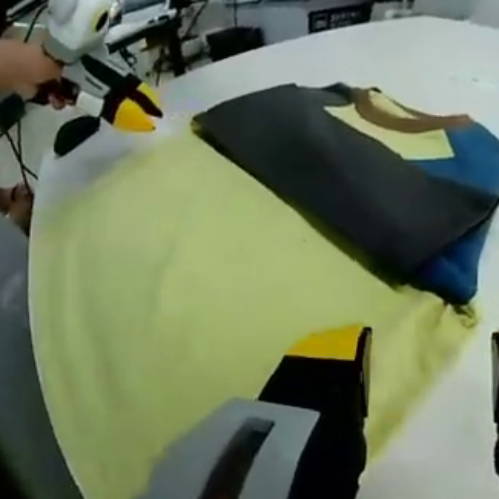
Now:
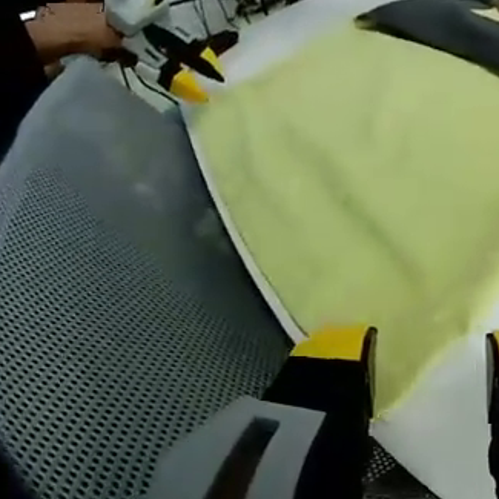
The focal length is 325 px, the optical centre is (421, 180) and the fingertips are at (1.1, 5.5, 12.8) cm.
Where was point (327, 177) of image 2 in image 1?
[109, 376]
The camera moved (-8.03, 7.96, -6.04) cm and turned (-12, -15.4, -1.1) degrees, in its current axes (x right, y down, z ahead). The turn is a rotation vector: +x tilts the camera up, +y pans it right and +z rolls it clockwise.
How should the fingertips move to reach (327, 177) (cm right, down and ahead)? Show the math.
Same point in image 1: (109, 376)
Lens distortion: too large to triangulate
Depth by eye ≈ 21.0 cm
Right of the camera = (x − centre x) × depth ÷ focal length = (327 − 421) × 21.0 ÷ 325 = -6.1 cm
Down from the camera = (y − centre y) × depth ÷ focal length = (177 − 180) × 21.0 ÷ 325 = -0.2 cm
Offset = (right, down, depth) − fingertips = (-6.1, -0.2, 21.0) − (1.1, 5.5, 12.8) = (-7.2, -5.7, 8.2) cm
Between the fingers? no
